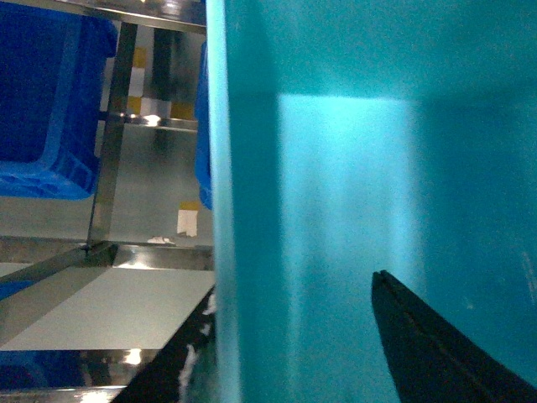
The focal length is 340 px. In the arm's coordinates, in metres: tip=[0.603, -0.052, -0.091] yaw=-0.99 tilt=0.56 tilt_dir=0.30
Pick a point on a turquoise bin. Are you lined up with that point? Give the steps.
Turquoise bin: pixel (373, 123)
Going straight down, the gripper lands at: (270, 256)
Offset right in the image ≈ 0.060 m
Offset up in the image ≈ 0.066 m
Image right, in the arm's axes = (cos(yaw), sin(yaw)) = (cos(-0.99), sin(-0.99)) = (0.549, -0.836)
Image up, in the arm's axes = (-sin(yaw), cos(yaw)) = (0.836, 0.549)
Move = offset right × image right + offset up × image up = 0.060 × (0.549, -0.836) + 0.066 × (0.836, 0.549) = (0.088, -0.014) m
New position = tip + move = (0.603, -0.052) + (0.088, -0.014) = (0.691, -0.066) m
Distance to move = √(0.088² + (-0.014)²) = 0.089 m
Lined up (within 0.02 m)? 0.089 ≥ 0.02, so no
